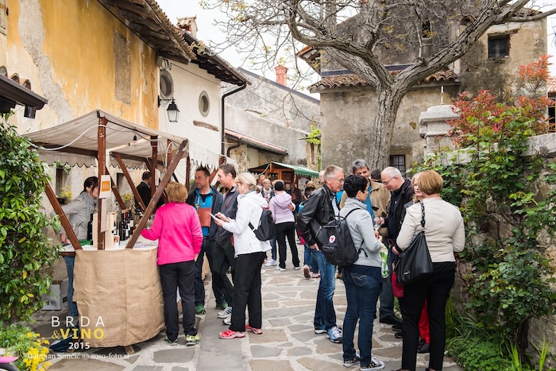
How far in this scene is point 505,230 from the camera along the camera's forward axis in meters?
4.26

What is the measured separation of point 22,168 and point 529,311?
4171mm

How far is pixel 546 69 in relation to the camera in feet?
16.7

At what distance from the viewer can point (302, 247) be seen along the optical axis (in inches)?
575

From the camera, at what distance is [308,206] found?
488 cm

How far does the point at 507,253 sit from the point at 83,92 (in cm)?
708

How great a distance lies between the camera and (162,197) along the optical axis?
8.75m

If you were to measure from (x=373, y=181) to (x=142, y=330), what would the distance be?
3762 millimetres

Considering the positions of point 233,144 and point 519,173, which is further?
point 233,144

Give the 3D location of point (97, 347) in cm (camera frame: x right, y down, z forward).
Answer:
(-189, 169, 491)

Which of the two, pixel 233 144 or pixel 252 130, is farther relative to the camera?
pixel 252 130

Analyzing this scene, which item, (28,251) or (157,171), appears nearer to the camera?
(28,251)

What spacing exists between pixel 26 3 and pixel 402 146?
12.2 metres

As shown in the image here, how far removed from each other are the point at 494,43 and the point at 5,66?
14.7m

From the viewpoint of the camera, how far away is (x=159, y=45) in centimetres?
1219

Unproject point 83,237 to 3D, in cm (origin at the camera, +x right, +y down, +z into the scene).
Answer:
(-246, 65, 596)

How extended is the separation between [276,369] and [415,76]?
671 centimetres

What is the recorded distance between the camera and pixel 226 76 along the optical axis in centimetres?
1767

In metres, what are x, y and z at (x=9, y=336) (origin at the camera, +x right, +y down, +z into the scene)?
(-1.97, 1.11, 3.46)

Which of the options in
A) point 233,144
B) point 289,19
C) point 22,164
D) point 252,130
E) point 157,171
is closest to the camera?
point 22,164

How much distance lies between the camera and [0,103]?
3.67m

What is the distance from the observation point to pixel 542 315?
3.70 meters

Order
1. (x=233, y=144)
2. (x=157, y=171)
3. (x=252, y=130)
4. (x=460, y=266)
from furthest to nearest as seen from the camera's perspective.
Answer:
1. (x=252, y=130)
2. (x=233, y=144)
3. (x=157, y=171)
4. (x=460, y=266)
